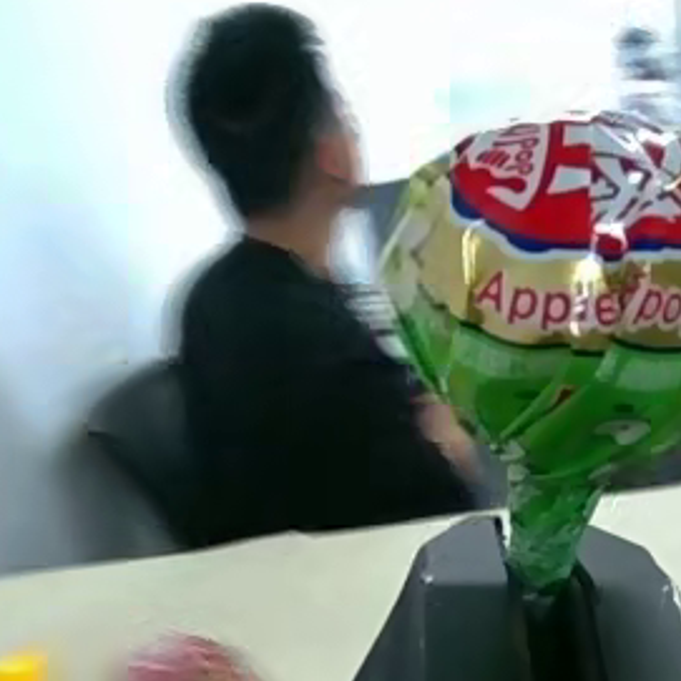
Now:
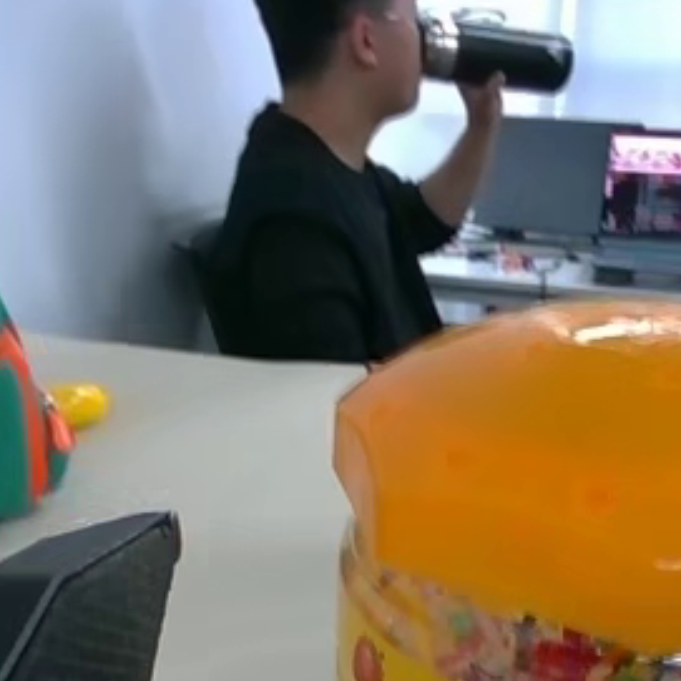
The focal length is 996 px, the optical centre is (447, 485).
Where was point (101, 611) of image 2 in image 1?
on the gripper
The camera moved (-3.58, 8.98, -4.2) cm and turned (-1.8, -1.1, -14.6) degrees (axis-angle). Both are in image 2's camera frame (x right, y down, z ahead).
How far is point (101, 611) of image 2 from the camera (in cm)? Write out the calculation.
Same point in image 1: it moves with the camera, so can't triangulate
Depth by eye ≈ 8.0 cm
